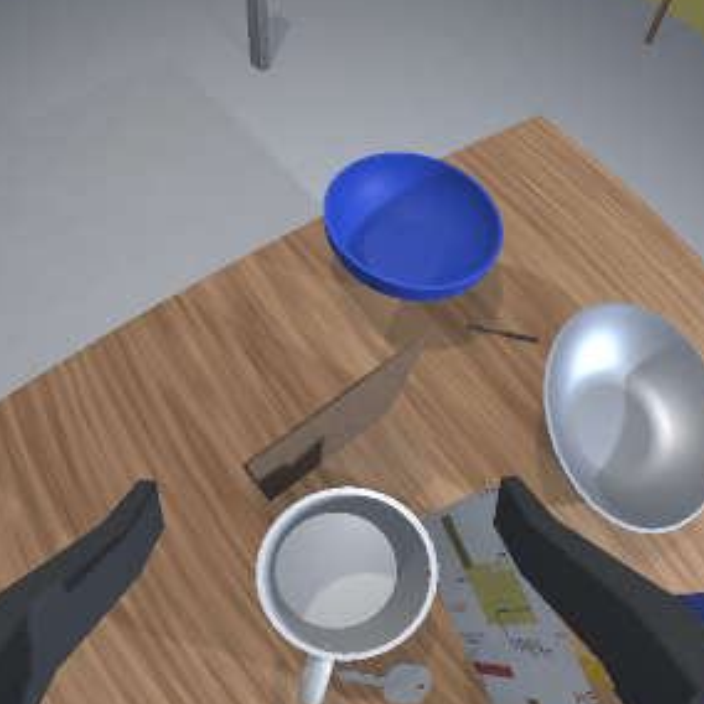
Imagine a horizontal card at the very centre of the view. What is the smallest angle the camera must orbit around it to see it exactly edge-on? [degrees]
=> 64
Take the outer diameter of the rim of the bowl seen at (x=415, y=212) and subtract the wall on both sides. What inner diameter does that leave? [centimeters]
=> 13
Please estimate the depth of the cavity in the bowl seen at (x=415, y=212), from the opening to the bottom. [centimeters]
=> 5
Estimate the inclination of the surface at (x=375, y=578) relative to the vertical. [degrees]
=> 90
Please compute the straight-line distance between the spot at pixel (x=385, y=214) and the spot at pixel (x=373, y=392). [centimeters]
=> 20
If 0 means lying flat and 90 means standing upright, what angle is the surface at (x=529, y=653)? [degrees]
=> 78
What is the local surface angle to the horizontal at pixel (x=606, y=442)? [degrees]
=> 0
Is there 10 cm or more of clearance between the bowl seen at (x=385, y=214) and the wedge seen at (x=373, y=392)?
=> No.
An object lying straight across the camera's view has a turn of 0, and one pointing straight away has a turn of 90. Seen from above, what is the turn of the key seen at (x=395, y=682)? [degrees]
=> 13
